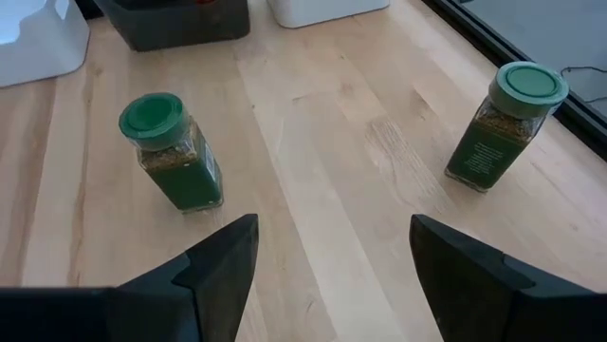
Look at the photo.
Lengthwise, the green-lidded spice jar at (527, 88) comes in at around 0.11 m.
The picture puts the green-lidded spice jar at (527, 88) at a depth of 0.20 m.
